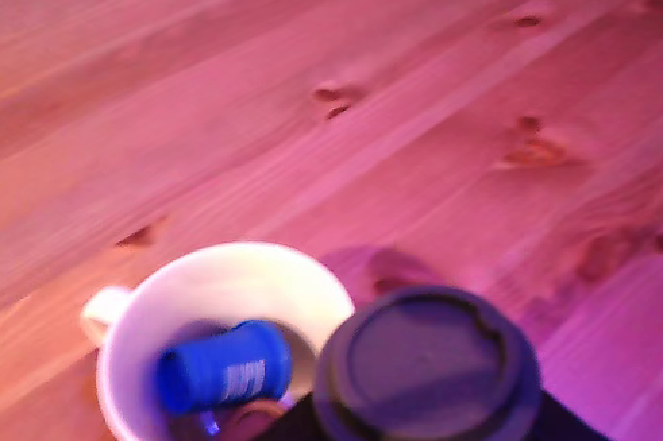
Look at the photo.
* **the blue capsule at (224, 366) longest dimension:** 0.049 m.
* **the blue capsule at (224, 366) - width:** 0.027 m.
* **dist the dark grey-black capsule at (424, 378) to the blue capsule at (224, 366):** 0.155 m.
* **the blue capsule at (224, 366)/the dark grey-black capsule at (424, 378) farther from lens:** The blue capsule.
